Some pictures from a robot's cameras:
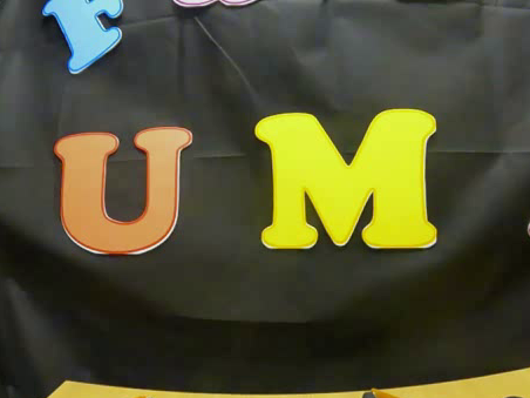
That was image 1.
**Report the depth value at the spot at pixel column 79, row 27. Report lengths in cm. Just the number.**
66.9

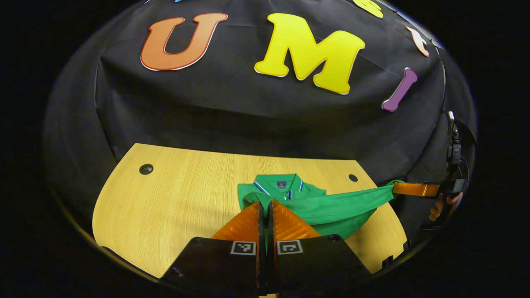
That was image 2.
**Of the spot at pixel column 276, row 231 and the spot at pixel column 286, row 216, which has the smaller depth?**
spot at pixel column 276, row 231

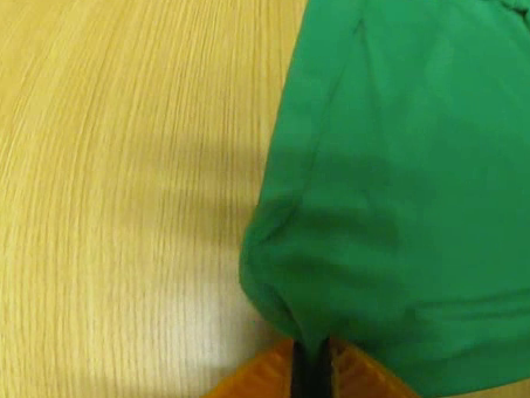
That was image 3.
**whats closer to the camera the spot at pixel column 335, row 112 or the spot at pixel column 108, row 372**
spot at pixel column 108, row 372

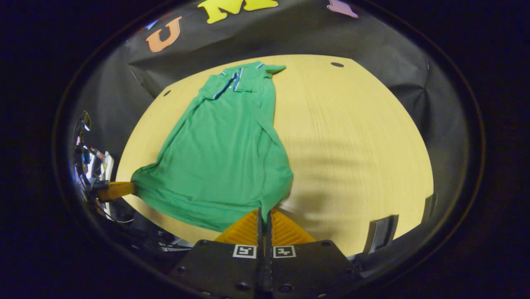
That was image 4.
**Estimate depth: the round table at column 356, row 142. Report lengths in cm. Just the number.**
19.6

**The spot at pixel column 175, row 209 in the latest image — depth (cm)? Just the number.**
18.2

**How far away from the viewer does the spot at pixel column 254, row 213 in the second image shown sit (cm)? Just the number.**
11.4

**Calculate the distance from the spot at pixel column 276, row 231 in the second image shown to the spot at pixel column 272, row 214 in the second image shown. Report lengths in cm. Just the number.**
2.8

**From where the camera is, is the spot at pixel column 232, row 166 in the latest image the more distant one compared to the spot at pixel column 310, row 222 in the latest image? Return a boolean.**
True

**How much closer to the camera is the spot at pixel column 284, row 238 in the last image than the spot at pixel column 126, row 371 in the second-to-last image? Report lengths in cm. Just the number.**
6.3

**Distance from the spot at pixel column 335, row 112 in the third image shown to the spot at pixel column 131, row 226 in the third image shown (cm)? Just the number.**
12.3

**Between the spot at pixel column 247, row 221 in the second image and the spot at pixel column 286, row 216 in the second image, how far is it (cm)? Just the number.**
3.6

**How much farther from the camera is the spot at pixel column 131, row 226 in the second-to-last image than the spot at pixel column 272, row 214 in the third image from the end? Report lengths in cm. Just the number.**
5.5

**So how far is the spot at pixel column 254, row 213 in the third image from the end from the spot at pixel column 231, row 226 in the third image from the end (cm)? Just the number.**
2.9

